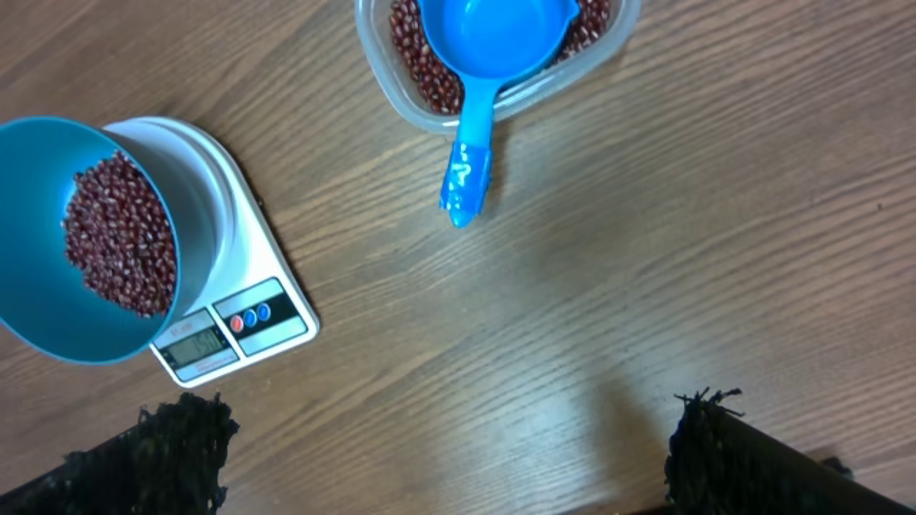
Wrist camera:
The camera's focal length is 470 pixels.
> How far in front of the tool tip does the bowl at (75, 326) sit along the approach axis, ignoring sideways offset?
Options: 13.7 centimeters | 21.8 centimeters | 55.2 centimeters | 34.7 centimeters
21.8 centimeters
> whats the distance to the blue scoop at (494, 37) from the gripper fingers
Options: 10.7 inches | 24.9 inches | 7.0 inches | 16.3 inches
10.7 inches
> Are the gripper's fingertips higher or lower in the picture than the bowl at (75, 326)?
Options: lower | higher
lower
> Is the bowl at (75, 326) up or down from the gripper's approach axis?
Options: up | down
down
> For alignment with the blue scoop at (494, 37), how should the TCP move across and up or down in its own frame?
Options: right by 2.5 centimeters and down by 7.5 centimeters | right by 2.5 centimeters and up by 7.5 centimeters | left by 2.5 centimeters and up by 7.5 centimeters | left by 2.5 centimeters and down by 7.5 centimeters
right by 2.5 centimeters and up by 7.5 centimeters
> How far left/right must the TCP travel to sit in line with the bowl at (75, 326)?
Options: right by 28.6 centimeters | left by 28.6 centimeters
left by 28.6 centimeters
